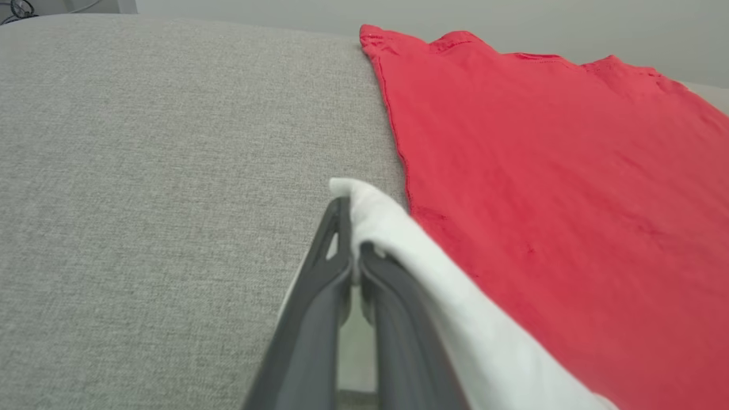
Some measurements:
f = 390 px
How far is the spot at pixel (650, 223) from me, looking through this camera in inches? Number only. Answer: 9.3
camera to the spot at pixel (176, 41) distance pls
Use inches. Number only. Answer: 12.2
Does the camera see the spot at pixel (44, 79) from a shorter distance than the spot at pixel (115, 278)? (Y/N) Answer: N.
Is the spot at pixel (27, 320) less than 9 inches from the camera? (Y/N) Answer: Y.
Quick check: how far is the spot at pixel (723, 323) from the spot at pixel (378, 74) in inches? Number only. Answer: 10.1
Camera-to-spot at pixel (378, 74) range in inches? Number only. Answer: 12.0
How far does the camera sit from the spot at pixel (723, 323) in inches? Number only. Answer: 7.6
